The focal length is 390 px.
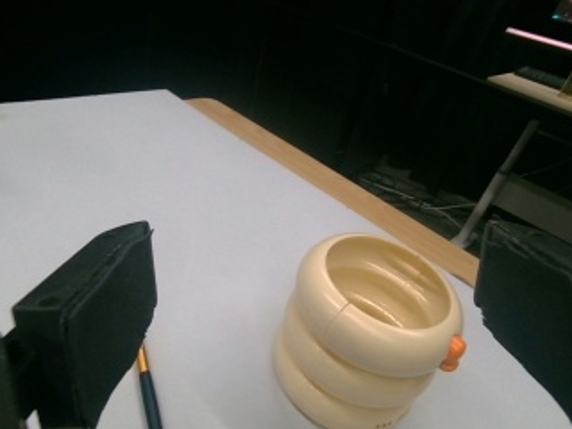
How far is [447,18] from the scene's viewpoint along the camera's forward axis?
5.720 feet

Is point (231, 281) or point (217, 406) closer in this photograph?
point (217, 406)

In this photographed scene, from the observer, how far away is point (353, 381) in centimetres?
21.9

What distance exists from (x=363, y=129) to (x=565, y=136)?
2.450 feet

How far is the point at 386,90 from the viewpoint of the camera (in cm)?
163.9

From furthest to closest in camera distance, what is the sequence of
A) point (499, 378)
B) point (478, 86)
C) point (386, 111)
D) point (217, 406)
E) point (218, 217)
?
point (386, 111) > point (478, 86) > point (218, 217) > point (499, 378) > point (217, 406)

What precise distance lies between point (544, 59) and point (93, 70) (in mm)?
1602

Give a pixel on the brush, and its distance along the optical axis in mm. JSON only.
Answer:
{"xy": [147, 395], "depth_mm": 237}

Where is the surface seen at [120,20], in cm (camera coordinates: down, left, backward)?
(-60.5, 51.6, -119.5)

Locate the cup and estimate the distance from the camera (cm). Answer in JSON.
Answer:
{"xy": [369, 328], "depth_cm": 20.3}

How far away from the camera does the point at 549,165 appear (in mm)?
1527

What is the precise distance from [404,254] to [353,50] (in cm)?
136.6

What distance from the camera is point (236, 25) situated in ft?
4.714

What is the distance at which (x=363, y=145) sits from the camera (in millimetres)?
1814

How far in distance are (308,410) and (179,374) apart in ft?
0.289

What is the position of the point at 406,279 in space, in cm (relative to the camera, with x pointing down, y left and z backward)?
(4.6, -8.5, -27.6)

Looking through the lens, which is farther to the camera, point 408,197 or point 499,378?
point 408,197

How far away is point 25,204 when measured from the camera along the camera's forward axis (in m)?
0.356

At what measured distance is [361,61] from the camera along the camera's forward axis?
147.7cm
